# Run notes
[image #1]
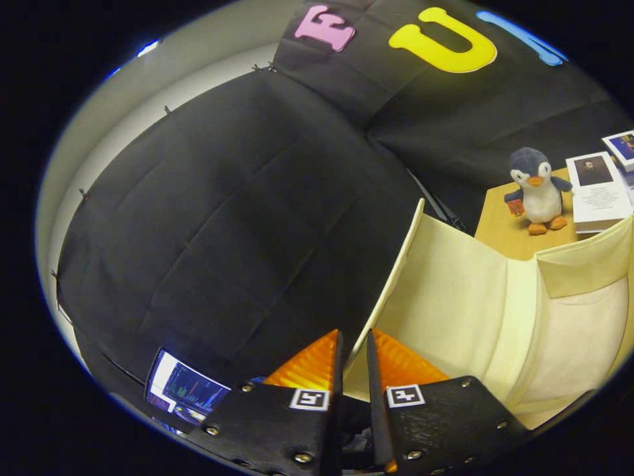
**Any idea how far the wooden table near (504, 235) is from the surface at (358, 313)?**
23.8 inches

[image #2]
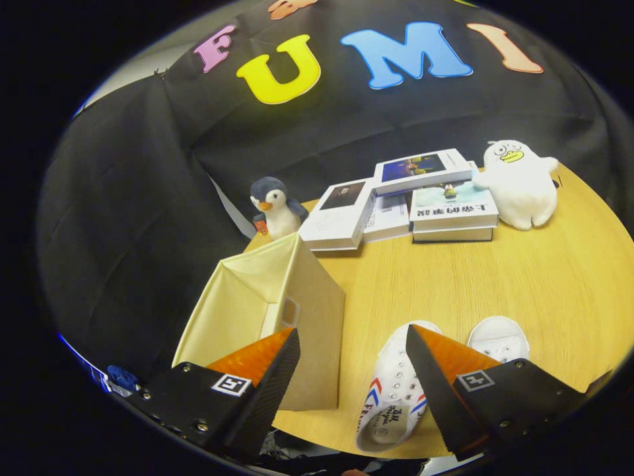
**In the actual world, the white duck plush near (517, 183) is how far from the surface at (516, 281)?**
8.0 inches

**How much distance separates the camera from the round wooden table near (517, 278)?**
9.1 inches

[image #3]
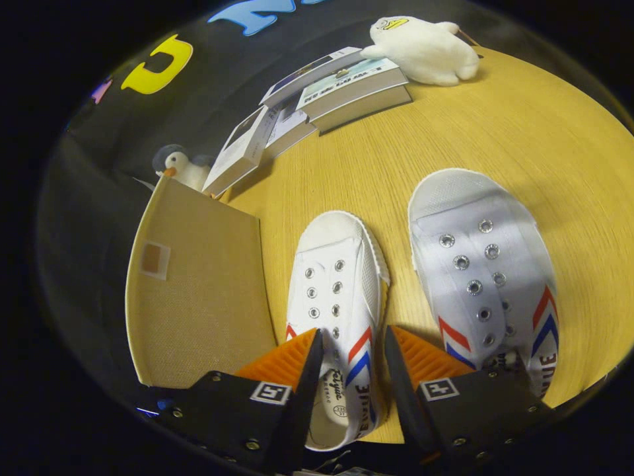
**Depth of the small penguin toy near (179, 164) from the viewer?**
17.1 inches

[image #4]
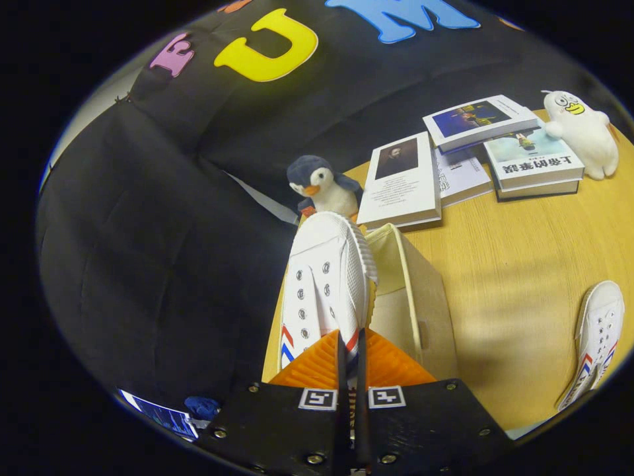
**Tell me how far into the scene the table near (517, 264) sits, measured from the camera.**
8.6 inches

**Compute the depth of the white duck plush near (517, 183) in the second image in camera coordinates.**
9.8 inches

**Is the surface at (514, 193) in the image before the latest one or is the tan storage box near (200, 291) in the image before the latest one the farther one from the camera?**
The tan storage box near (200, 291) in the image before the latest one

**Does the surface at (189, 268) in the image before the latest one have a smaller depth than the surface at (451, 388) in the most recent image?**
No

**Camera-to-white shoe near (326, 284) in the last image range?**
5.8 inches

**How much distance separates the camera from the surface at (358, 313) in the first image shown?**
30.4 inches

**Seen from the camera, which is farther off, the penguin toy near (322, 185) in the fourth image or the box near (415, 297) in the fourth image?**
The penguin toy

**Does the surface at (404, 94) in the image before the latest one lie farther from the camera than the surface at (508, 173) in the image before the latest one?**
Yes

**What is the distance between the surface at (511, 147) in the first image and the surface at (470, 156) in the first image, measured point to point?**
7.7 inches

